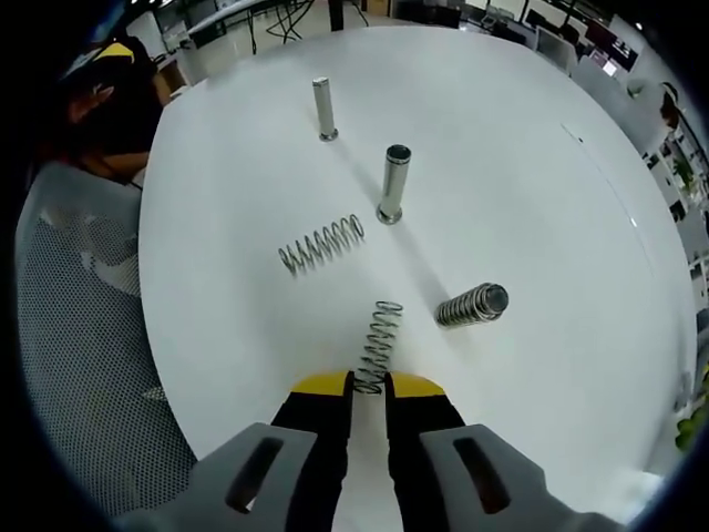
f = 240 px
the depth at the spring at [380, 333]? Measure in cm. 13.0 cm
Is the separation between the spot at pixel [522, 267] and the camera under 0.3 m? yep
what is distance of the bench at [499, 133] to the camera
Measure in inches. 7.3 in
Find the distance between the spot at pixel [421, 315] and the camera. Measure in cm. 13.3 cm
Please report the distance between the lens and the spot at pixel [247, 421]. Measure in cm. 11.2 cm
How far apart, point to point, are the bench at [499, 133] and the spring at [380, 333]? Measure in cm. 23.0 cm
